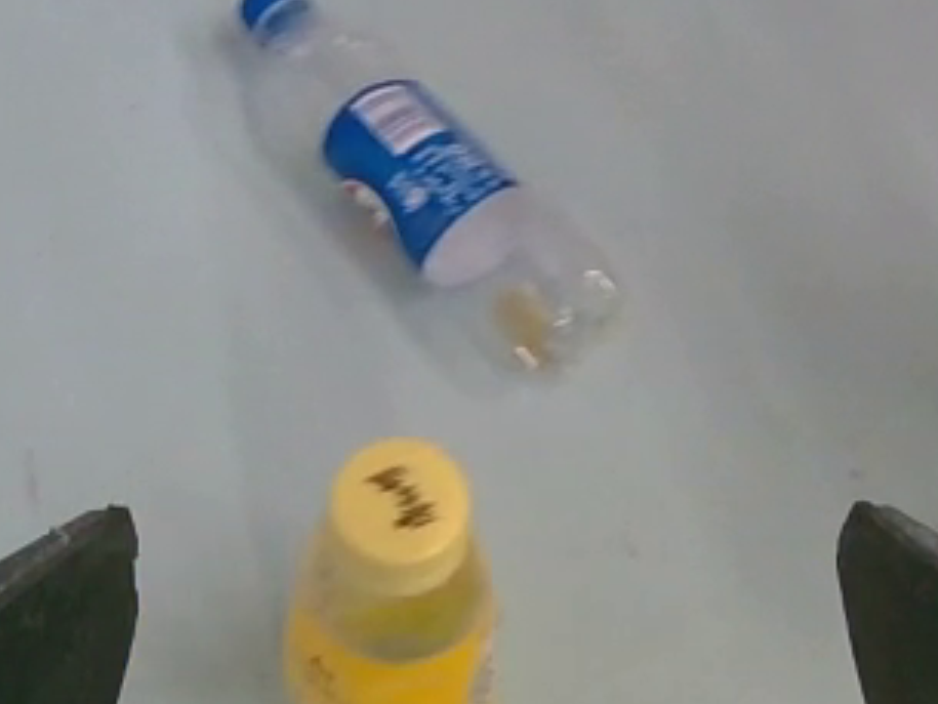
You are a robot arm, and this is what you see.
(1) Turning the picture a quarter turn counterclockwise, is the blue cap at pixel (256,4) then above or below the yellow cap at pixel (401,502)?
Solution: below
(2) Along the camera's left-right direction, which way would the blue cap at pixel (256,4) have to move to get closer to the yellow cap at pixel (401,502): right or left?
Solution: right
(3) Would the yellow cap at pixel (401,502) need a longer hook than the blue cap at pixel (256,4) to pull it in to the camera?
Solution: no
